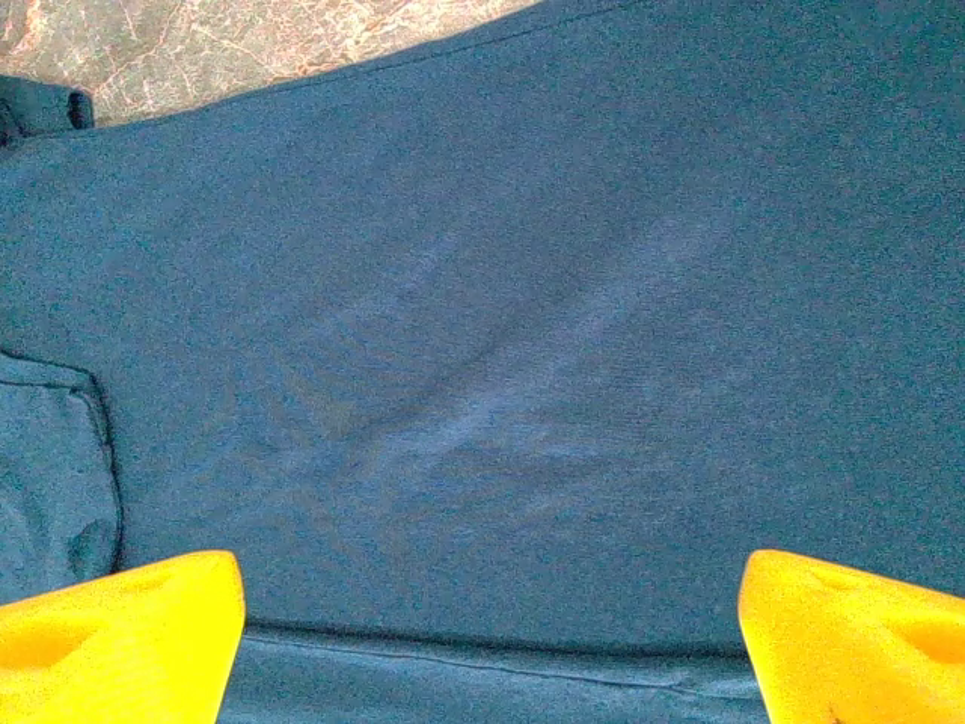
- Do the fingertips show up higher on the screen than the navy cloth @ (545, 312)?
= Nope.
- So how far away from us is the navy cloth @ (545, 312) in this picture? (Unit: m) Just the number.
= 0.200
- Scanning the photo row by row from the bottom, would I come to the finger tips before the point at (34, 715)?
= Nope.
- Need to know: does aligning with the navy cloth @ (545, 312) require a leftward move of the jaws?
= Nope.
